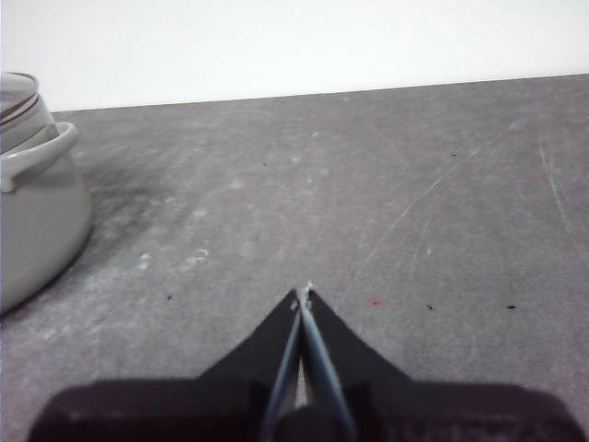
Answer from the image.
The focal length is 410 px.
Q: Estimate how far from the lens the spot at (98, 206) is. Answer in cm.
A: About 46.3 centimeters.
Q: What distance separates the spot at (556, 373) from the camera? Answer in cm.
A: Depth: 23.4 centimeters.
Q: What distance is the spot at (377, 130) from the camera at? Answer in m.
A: About 0.563 meters.
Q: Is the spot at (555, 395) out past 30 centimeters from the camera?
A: No
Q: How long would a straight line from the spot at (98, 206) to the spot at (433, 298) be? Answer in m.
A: They're about 0.369 meters apart.
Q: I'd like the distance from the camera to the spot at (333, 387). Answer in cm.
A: It's 8.0 centimeters away.
